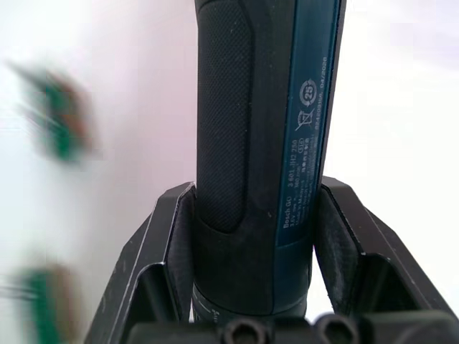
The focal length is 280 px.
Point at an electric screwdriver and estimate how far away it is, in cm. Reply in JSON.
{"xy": [268, 56], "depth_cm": 6.3}
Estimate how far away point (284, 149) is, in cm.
6.7
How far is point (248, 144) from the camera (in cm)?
6.8
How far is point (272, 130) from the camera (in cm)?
6.6
